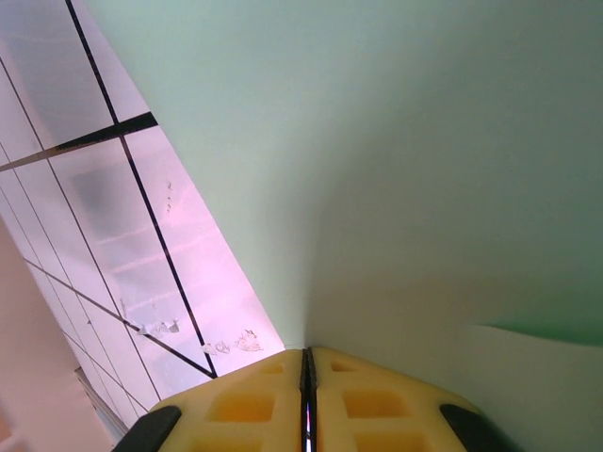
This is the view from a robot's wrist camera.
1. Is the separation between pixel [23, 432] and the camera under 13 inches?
no
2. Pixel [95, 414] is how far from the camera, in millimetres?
608 millimetres
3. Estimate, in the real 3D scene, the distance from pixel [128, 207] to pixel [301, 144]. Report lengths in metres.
0.096 metres
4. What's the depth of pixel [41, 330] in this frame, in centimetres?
53.7 centimetres
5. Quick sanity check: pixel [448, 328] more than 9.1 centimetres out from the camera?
no
